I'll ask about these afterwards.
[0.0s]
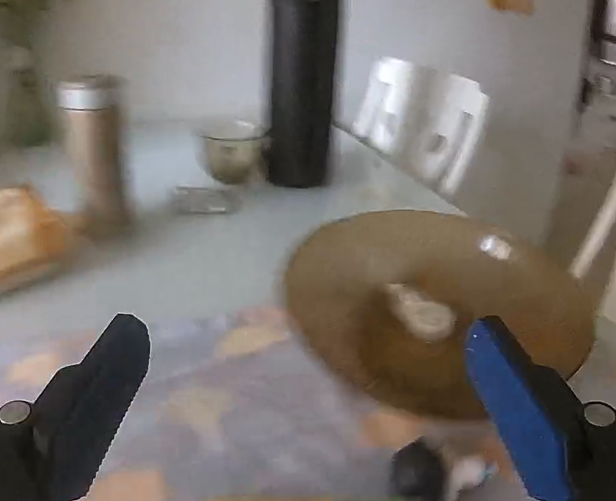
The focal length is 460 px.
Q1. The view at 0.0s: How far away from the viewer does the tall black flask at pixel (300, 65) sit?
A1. About 594 mm

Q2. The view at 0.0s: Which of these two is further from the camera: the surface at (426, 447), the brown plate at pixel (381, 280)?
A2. The brown plate at pixel (381, 280)

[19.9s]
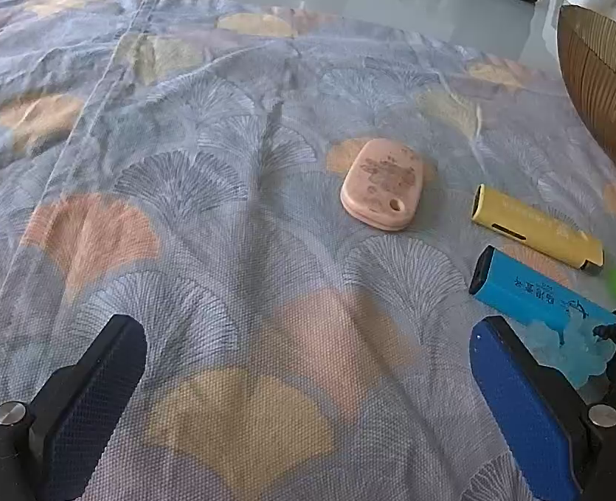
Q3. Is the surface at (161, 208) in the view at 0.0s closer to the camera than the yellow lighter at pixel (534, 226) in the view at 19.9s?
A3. Nope

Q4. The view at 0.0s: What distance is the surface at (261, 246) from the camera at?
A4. About 546 mm

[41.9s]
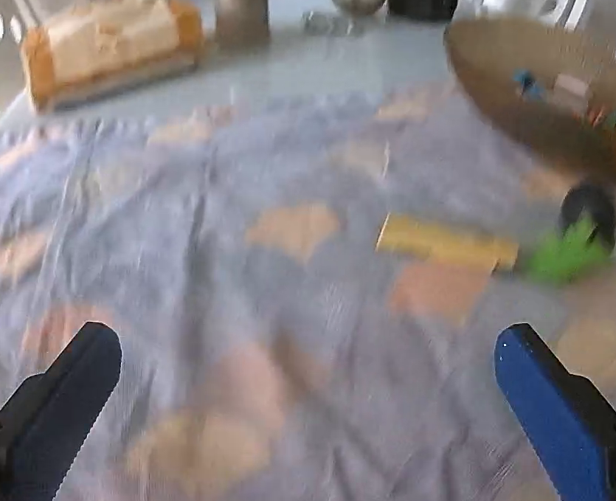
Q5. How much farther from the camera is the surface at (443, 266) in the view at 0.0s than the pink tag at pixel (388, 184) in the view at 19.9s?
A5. 265 mm

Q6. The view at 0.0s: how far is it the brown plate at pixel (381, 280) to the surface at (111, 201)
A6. About 325 mm

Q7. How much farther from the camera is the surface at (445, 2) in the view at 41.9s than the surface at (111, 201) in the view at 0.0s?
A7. 94 mm

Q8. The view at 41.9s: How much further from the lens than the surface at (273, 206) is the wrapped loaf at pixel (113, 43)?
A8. About 108 mm

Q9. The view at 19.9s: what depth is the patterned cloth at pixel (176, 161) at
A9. About 193 mm

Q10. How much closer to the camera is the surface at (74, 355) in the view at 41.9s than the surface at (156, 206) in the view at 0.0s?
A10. 524 mm

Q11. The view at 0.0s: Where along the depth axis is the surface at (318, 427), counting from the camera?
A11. About 320 mm

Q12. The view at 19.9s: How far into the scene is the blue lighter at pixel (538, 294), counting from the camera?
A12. About 178 mm

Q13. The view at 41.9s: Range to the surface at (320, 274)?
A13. About 242 mm

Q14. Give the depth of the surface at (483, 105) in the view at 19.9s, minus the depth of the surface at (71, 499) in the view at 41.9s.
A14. 146 mm

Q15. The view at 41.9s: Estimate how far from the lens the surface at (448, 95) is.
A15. About 410 mm

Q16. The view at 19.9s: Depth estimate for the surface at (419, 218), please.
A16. About 207 mm

